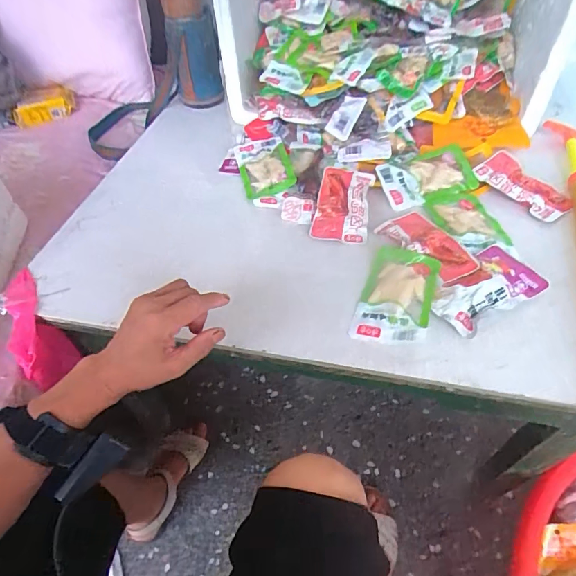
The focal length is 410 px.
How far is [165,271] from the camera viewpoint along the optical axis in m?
0.53

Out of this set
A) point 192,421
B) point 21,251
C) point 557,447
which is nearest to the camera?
point 557,447

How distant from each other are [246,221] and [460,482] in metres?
0.63

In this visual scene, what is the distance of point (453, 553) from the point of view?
2.323 feet

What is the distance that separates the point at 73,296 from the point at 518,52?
81.2 cm

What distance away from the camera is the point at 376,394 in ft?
2.95

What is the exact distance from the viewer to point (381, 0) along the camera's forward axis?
673 mm

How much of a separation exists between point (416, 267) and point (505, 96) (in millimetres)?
398

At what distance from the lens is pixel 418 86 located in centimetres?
64.3

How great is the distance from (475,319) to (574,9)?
44.6cm

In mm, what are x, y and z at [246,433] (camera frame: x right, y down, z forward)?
(-87, 309, 859)

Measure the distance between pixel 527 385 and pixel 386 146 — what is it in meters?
0.41

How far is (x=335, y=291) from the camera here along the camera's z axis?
0.49 metres

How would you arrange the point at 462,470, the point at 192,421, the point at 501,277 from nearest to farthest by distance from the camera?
the point at 501,277 < the point at 462,470 < the point at 192,421

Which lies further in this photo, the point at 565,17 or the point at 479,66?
the point at 479,66

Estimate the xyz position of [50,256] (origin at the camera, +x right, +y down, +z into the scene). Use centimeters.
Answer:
(-33.4, -4.4, 57.1)

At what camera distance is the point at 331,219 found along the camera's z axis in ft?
1.86

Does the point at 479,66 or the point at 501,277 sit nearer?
the point at 501,277

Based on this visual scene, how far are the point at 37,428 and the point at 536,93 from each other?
777 mm

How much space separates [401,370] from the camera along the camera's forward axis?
0.42 metres

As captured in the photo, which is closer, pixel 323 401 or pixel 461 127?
pixel 461 127

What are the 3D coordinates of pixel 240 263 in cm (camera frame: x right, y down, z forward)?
(-6.3, -3.2, 53.5)

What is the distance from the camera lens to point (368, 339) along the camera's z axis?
0.45 meters
